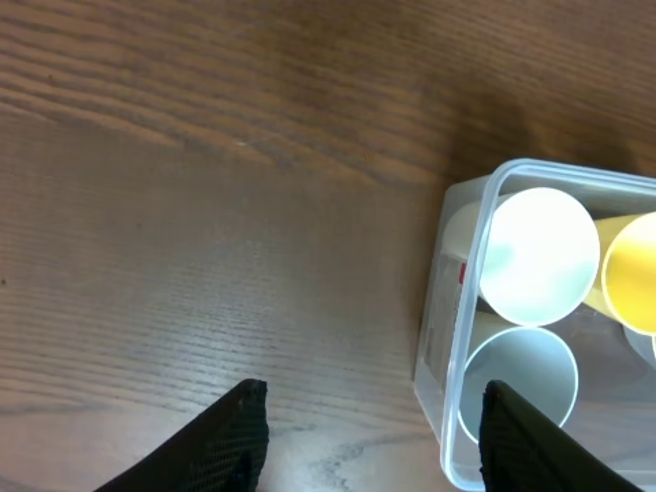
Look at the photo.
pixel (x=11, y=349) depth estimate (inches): 12.0
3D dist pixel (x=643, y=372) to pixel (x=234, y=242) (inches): 13.9
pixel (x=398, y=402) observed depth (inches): 13.2
